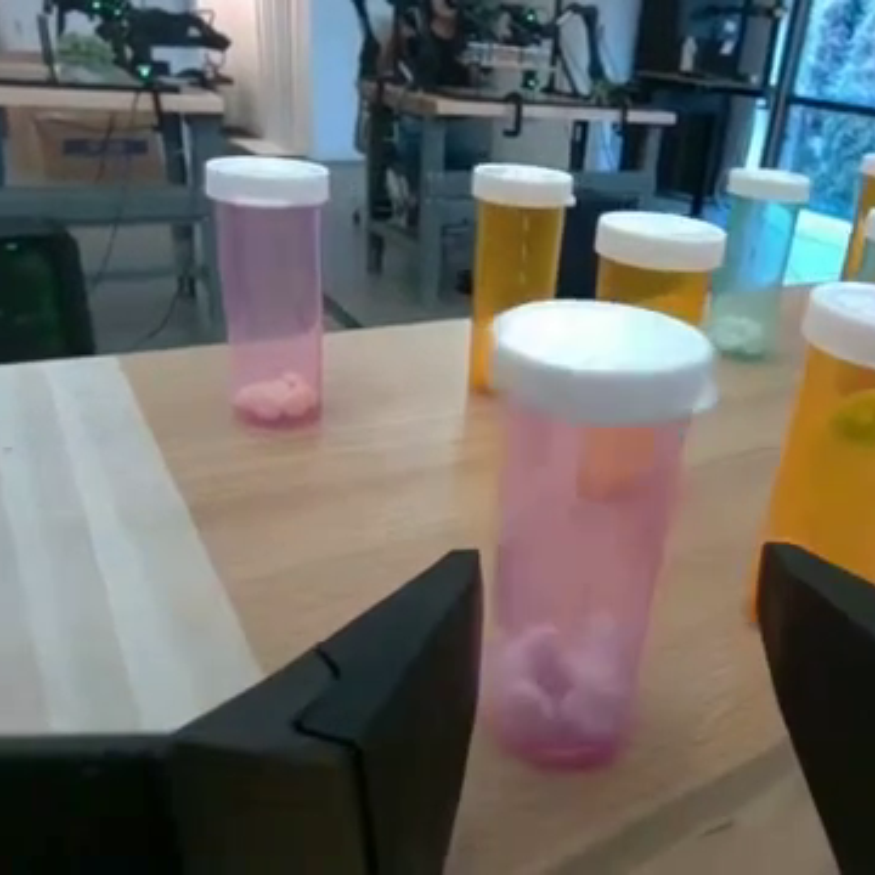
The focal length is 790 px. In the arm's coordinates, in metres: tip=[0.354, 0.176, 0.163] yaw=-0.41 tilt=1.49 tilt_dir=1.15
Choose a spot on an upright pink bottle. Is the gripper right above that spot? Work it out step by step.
Upright pink bottle: at (594, 526)
Where the gripper would land: (618, 582)
Gap right in the picture: about -0.005 m
Gap up in the picture: about -0.002 m
Picture right, in the arm's axes = (cos(yaw), sin(yaw)) = (cos(-0.41), sin(-0.41)) = (0.917, -0.399)
Picture up, in the arm's axes = (-sin(yaw), cos(yaw)) = (0.399, 0.917)
Move = gap right * picture right + gap up * picture up = -0.005 * (0.917, -0.399) + (-0.002) * (0.399, 0.917) = (-0.005, 0.000) m
Goal = tip + move = (0.354, 0.176) + (-0.005, 0.000) = (0.349, 0.176) m
Length of the move = sqrt((-0.005)^2 + 0.000^2) = 0.005 m
Lined up (within 0.02 m)? 0.005 < 0.02, so yes
